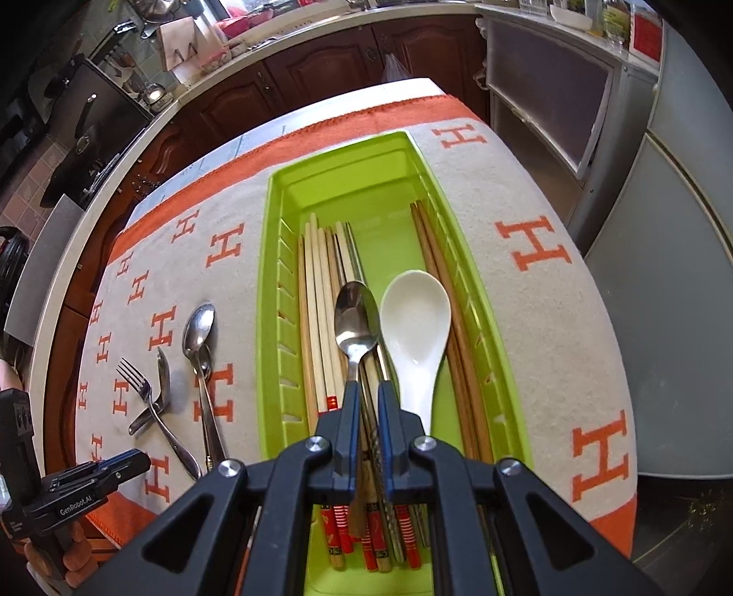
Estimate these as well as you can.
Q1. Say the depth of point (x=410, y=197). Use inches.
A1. 8.3 in

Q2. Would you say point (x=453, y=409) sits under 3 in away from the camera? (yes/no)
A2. no

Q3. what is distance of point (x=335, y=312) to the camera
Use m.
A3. 0.166 m

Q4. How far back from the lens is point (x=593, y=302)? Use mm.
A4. 143 mm

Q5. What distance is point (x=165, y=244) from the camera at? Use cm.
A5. 30.3 cm

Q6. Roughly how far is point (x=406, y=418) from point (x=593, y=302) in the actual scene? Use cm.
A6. 15.3 cm

